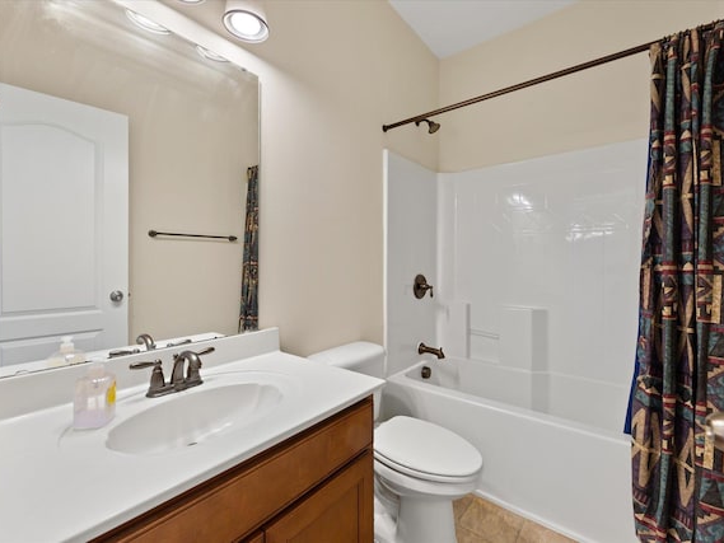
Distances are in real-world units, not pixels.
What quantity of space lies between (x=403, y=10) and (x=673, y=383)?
7.65 feet

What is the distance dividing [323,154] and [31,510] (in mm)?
1449

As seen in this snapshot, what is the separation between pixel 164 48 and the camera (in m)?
1.06

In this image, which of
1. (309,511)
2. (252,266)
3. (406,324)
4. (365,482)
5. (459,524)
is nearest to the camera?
(309,511)

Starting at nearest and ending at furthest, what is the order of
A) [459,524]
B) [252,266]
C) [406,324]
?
1. [252,266]
2. [459,524]
3. [406,324]

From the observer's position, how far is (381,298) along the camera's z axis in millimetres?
1952

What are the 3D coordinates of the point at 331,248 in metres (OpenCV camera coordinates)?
(-0.15, -0.11, 1.62)

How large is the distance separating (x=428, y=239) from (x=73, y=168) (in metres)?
1.95

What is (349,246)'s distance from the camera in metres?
1.73

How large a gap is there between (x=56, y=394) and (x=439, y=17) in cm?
263

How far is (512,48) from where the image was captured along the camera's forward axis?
2.25 metres

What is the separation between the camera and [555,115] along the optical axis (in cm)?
209

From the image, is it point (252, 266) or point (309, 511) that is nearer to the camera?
point (309, 511)

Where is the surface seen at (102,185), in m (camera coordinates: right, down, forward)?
(-0.74, -0.25, 0.94)

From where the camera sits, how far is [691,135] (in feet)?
3.68

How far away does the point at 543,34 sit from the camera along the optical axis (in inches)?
83.9

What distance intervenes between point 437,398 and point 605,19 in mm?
2366

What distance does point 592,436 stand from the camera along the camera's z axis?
4.43 ft

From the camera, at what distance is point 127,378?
0.94 m

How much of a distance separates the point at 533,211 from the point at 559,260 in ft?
1.13

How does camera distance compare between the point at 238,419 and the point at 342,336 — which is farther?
the point at 342,336

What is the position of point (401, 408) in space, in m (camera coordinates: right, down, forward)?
(0.22, 0.77, 1.87)

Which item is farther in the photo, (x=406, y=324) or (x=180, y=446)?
(x=406, y=324)
